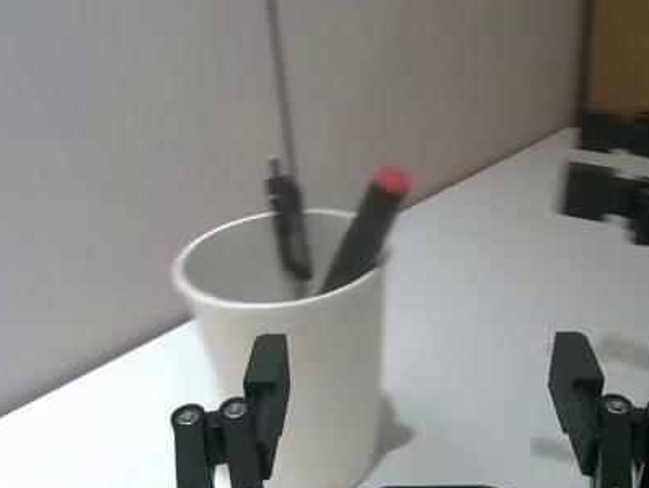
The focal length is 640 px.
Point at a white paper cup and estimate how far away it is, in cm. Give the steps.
Location: (227, 275)
Edge pixels: (255, 216), (361, 479)
Size in the image = √((361 - 255)² + (479 - 216)²) = 284 px
True size ≈ 13.1 cm
Distance = focal length · true size / size in the image = 640 · 13.1 / 284 = 29.5 cm
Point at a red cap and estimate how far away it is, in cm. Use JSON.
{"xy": [390, 178], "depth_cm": 24.0}
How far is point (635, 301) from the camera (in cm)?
43.8
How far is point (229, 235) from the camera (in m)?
0.294
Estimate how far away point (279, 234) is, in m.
0.300
